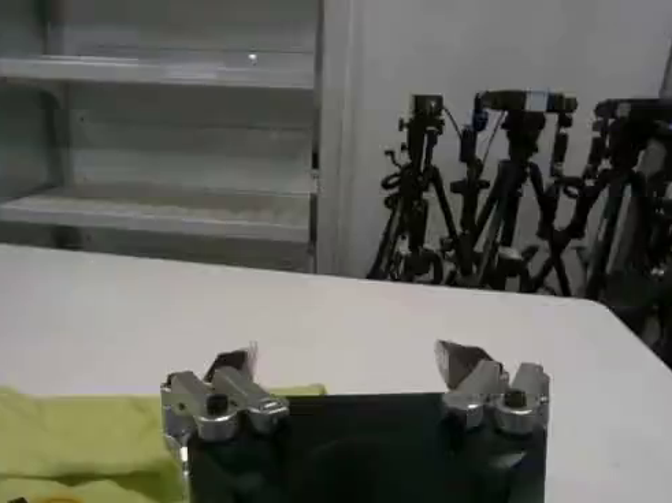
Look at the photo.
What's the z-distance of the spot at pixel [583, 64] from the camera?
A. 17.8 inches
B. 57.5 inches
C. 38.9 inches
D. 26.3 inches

B

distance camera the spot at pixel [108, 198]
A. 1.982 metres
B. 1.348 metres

B

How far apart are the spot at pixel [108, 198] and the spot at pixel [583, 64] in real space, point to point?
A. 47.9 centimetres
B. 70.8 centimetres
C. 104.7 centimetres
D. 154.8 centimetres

D

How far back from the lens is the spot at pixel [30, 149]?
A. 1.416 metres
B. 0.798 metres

A

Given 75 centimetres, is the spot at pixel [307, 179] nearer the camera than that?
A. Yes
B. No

B

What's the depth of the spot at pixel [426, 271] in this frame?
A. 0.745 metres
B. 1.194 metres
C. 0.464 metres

B

